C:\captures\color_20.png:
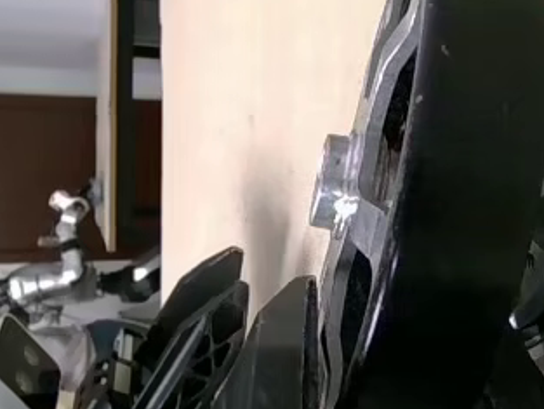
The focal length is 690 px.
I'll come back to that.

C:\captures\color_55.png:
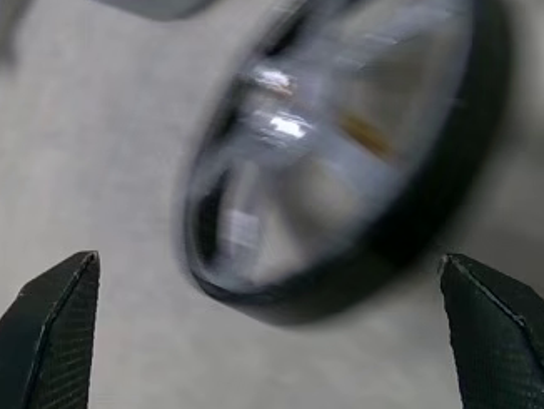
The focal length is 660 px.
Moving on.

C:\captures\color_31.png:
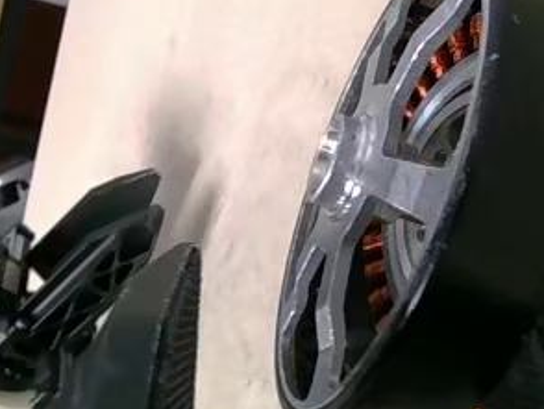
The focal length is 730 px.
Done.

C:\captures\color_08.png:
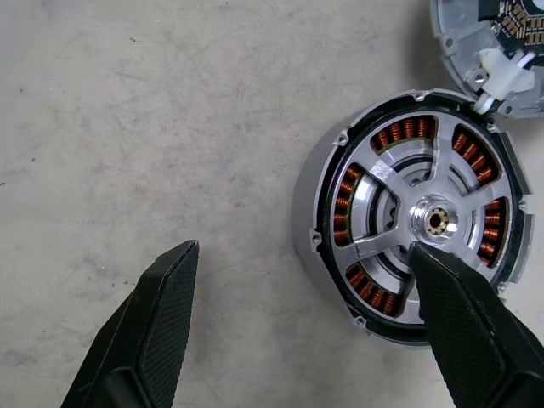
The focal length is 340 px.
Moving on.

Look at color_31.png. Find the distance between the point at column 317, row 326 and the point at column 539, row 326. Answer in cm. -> 4.9
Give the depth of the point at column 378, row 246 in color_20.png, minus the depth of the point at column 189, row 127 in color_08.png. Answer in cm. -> -5.0
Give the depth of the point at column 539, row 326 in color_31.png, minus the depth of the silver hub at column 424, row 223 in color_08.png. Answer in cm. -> -3.9
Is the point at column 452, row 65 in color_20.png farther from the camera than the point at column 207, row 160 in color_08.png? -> no
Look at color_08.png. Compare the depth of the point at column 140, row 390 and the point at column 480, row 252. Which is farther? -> point at column 480, row 252
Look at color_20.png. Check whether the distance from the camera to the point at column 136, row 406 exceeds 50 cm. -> no
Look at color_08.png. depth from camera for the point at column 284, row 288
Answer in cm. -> 13.3
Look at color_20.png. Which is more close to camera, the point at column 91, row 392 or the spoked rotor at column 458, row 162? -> spoked rotor at column 458, row 162
